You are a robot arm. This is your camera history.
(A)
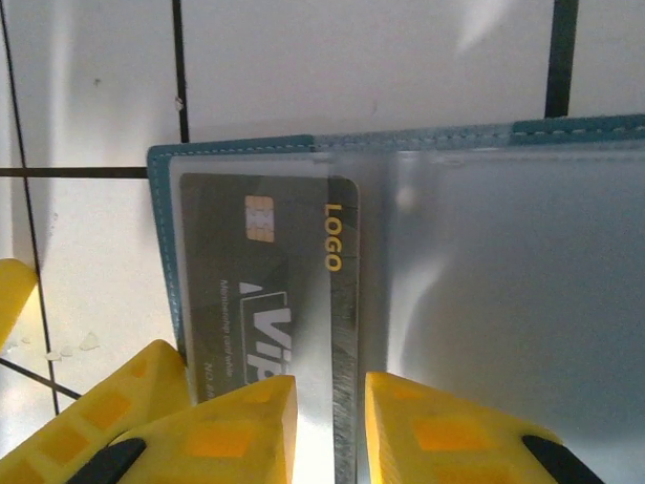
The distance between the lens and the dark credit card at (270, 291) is 4 inches.
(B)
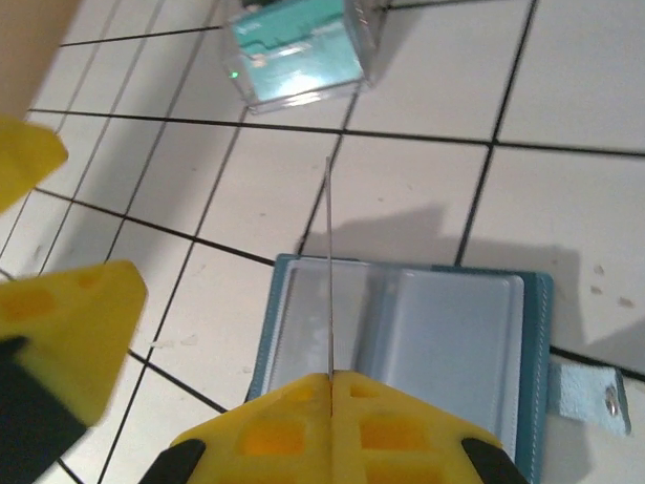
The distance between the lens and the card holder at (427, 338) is 8 inches.
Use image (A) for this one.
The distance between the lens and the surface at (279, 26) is 4 inches.
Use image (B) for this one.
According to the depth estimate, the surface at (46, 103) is 21 inches from the camera.
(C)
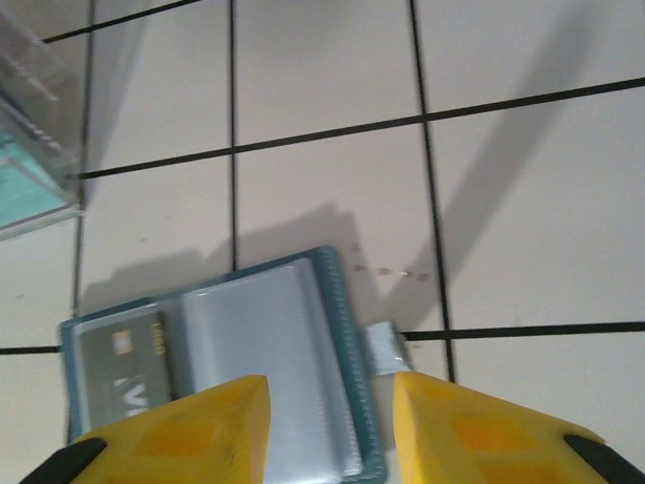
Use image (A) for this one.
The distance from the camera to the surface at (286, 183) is 4 inches.
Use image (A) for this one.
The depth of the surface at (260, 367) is 4 inches.
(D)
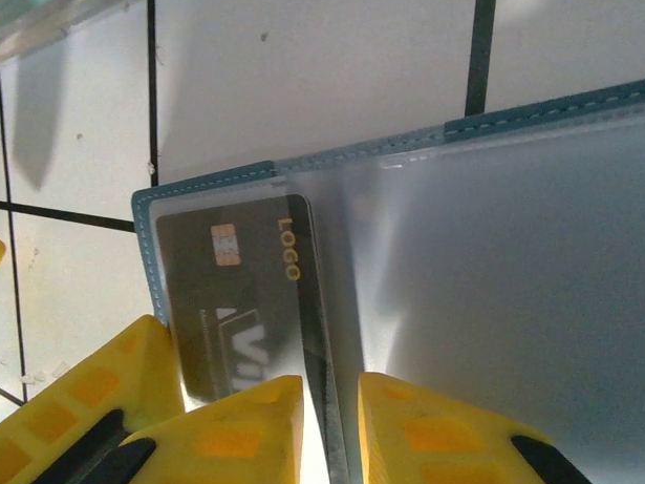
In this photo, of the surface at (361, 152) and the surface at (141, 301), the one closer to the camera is the surface at (361, 152).
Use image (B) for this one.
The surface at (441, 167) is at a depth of 10 inches.
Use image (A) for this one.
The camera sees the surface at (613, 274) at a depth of 3 inches.
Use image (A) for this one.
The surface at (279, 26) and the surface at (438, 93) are 2 inches apart.
